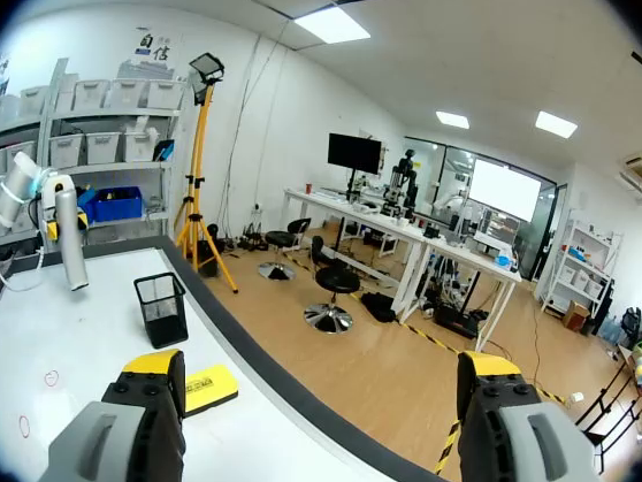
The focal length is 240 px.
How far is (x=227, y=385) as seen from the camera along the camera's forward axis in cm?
26.6

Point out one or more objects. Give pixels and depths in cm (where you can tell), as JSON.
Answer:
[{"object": "probe", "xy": [66, 239]}, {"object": "holder", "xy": [160, 307], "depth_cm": 29.6}]

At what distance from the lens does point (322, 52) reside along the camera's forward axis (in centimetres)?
257.5

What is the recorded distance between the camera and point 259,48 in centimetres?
220.6

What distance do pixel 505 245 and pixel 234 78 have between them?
10.350 ft

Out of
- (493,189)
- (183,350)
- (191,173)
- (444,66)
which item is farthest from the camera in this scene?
(444,66)

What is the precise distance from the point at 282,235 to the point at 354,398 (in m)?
1.46

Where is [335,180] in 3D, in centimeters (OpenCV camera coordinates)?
(24.3, -103.5, 402.5)

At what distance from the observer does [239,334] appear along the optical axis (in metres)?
0.41

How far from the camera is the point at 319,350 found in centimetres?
144.7

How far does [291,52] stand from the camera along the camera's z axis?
2.53 metres

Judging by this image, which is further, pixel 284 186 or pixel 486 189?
pixel 284 186

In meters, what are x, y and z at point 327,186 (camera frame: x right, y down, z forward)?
(0.104, -0.892, 3.935)

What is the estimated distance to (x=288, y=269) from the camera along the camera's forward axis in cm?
245.7

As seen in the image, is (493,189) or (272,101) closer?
(493,189)

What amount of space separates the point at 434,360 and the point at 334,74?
3973 millimetres

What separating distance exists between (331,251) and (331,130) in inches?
81.44

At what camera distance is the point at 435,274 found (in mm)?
2656
